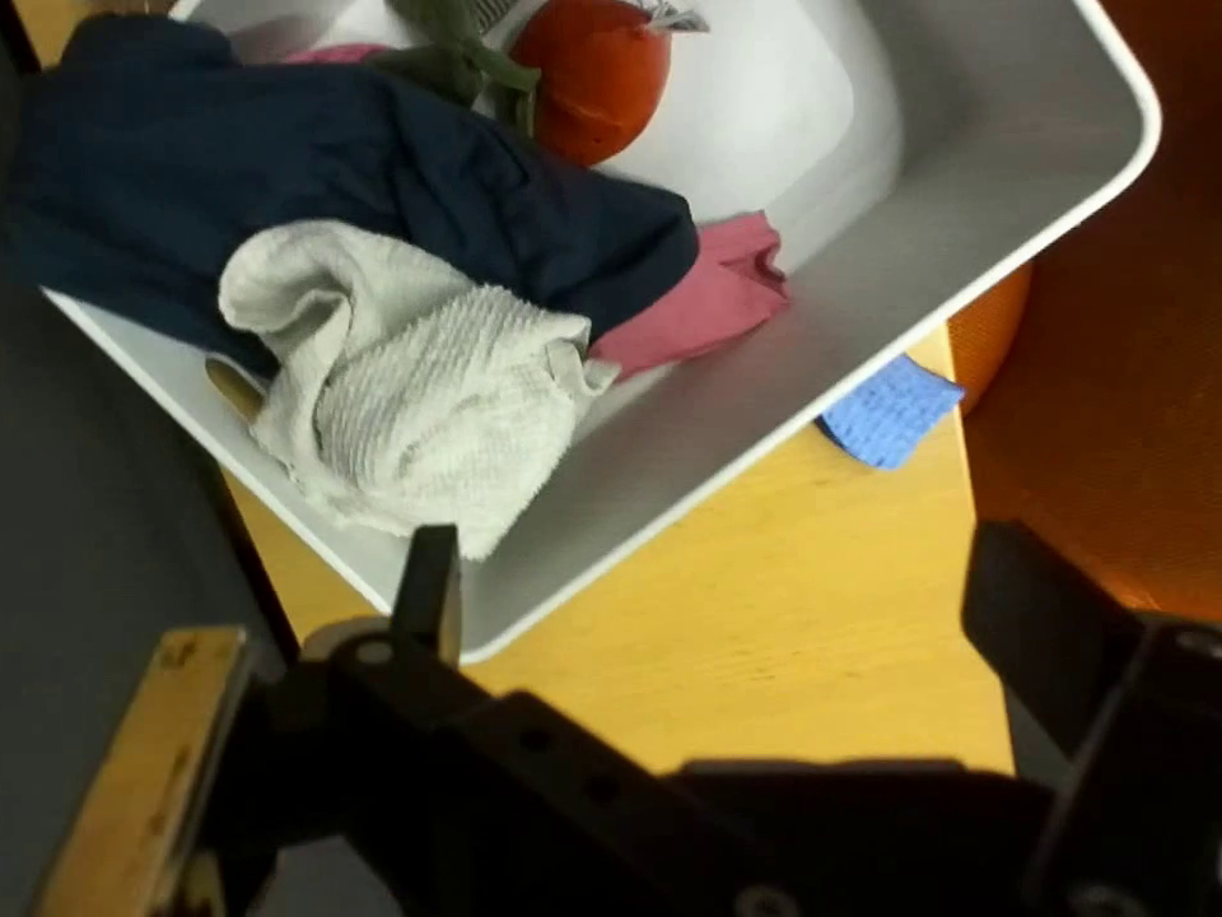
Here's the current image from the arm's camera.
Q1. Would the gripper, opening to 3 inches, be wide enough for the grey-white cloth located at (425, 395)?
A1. Nope.

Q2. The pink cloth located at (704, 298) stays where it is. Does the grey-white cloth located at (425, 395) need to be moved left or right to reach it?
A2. right

